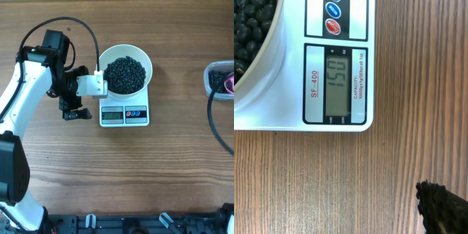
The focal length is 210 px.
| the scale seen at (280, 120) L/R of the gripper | left |
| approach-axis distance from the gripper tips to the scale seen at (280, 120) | 8.5 cm |
